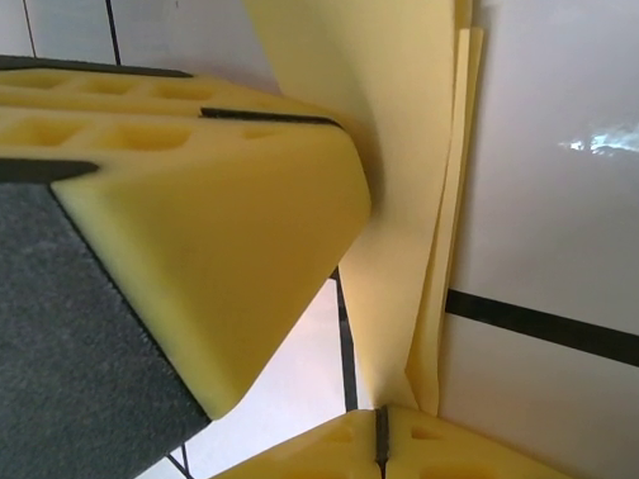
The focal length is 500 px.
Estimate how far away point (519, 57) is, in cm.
6.3
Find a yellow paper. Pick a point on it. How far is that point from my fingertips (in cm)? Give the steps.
Where the fingertips would meet: pixel (384, 437), depth ~ 9.3 cm
Yellow paper: pixel (422, 360), depth ~ 8.4 cm
Ahead = object depth - fingertip depth = 8.4 - 9.3 = -0.9 cm
Right of the fingertips ~ 0.6 cm
Down from the fingertips ~ -1.6 cm
Straight-line distance = sqrt(ahead**2 + right**2 + down**2) = sqrt((-0.9)**2 + 0.6**2 + (-1.6)**2) = 1.9 cm
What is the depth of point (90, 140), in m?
0.060
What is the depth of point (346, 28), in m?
0.077
